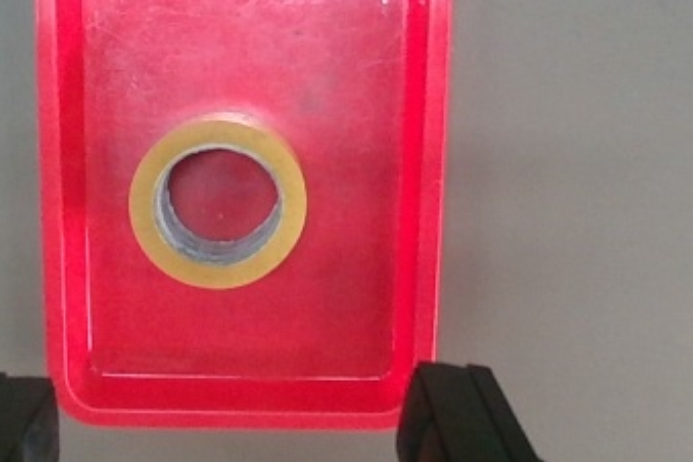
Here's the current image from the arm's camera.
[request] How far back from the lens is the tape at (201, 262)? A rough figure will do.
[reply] About 505 millimetres from the camera.
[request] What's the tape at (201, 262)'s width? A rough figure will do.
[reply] The tape at (201, 262): about 112 millimetres.
